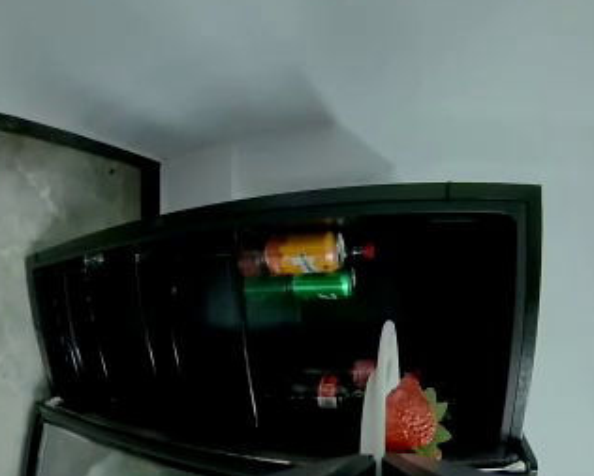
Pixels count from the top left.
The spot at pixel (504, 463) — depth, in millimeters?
209 mm
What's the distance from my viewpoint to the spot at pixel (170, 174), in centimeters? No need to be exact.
99 cm
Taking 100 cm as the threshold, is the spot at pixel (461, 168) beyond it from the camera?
no
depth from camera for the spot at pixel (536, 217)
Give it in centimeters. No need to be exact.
25 cm
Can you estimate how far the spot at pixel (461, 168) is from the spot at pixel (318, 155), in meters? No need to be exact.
0.37 m
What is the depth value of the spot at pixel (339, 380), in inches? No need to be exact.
17 in
